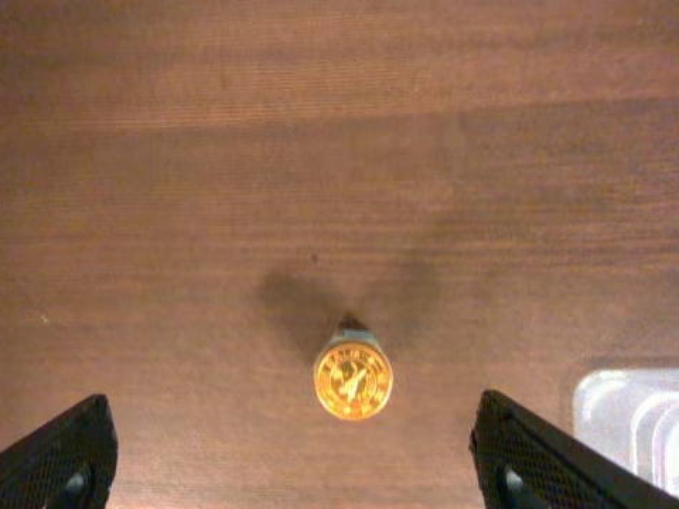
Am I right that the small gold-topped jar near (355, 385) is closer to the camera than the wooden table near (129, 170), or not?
yes
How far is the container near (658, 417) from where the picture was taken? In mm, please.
277 mm, roughly.
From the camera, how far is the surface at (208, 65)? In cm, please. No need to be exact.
31 cm from the camera.
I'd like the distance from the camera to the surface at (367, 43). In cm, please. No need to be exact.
Roughly 30 cm from the viewpoint.
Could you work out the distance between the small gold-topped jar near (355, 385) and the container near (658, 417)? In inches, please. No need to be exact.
Estimated: 7 in.
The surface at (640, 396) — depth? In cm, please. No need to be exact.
It's 28 cm away.
